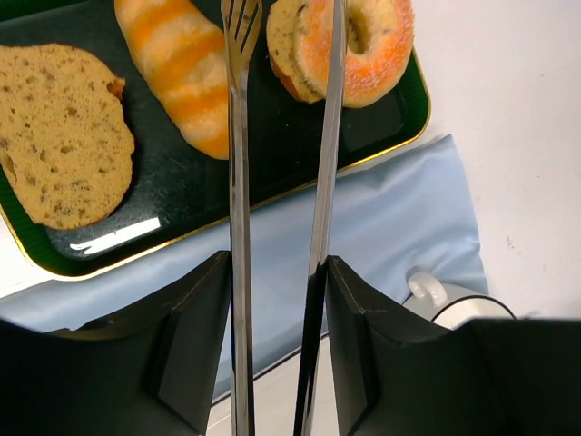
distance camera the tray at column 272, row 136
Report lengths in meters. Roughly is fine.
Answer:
roughly 0.28 m
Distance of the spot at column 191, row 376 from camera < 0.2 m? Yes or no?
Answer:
yes
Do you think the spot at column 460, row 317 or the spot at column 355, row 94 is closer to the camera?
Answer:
the spot at column 355, row 94
